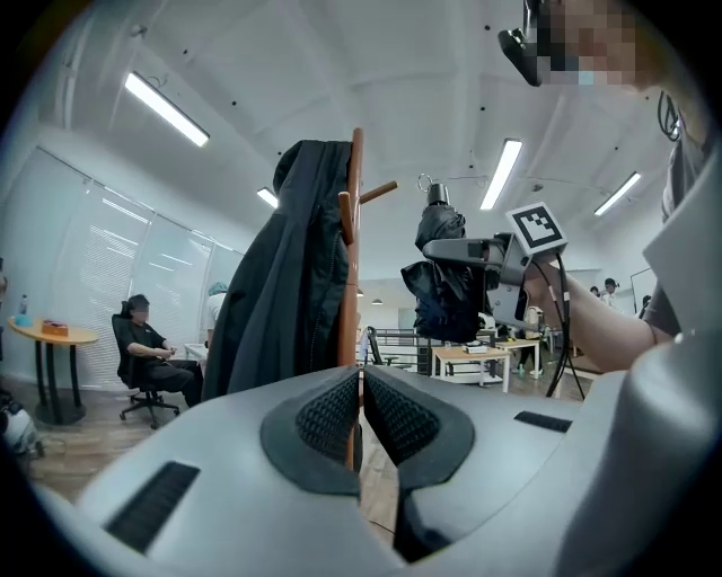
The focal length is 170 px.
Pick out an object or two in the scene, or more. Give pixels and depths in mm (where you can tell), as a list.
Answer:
- coat stand (355, 258)
- umbrella (447, 282): 216 mm

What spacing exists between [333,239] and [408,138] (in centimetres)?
296.6

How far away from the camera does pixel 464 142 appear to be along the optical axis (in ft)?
6.09

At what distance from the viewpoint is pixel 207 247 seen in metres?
2.37

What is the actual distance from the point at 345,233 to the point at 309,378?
0.846 feet

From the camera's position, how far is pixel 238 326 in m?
0.20

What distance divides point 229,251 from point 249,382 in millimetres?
3674

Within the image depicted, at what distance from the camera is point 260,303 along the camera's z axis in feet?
0.69

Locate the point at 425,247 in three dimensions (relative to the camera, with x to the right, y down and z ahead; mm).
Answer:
(91, -55, 229)

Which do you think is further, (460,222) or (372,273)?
(372,273)

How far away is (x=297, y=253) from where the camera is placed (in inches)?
10.95

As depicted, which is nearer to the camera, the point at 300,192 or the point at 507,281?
the point at 507,281

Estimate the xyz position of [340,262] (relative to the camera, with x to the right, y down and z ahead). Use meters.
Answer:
(-0.036, -0.041, 0.284)

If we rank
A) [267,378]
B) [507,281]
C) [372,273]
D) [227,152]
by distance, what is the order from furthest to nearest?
1. [372,273]
2. [227,152]
3. [267,378]
4. [507,281]

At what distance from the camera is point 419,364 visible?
10.255ft

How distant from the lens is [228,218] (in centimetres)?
277.2

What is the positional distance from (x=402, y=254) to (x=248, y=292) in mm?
4194

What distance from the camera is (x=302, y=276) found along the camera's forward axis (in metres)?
0.29
